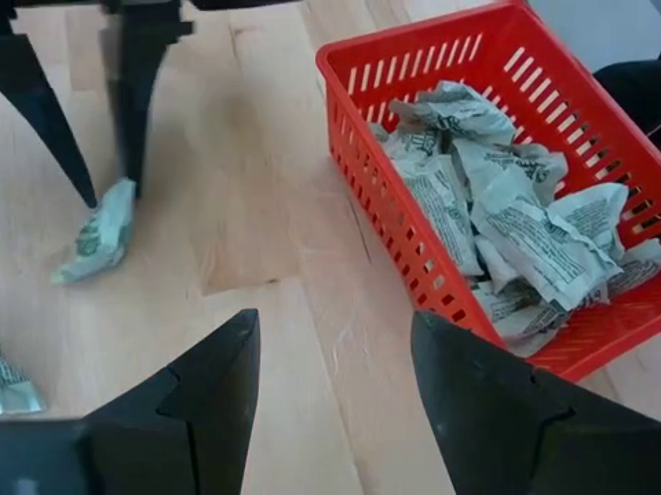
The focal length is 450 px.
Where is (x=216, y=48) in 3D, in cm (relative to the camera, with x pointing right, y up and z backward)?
(-6.4, 11.2, -24.7)

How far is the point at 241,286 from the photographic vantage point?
0.19 meters

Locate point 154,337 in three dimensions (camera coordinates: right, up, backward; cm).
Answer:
(-7.2, -3.7, -17.7)

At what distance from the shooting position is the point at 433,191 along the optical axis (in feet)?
0.61

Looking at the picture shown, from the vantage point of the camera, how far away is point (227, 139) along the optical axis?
223 mm

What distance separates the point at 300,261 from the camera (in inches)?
8.00

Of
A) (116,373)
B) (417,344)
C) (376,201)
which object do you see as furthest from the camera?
(376,201)

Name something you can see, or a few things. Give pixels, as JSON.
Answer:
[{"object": "red mesh basket", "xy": [514, 180]}]

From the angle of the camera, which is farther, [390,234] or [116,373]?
[390,234]

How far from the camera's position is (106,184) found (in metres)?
0.20

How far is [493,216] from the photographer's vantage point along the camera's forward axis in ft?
0.60

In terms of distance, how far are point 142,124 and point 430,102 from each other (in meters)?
0.13

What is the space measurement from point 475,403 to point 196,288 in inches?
5.49

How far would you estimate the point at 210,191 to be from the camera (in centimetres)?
20.9

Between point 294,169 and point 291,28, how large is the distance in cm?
10.1

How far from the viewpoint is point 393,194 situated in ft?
0.55

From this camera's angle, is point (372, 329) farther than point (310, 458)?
Yes

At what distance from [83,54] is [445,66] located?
0.19 m
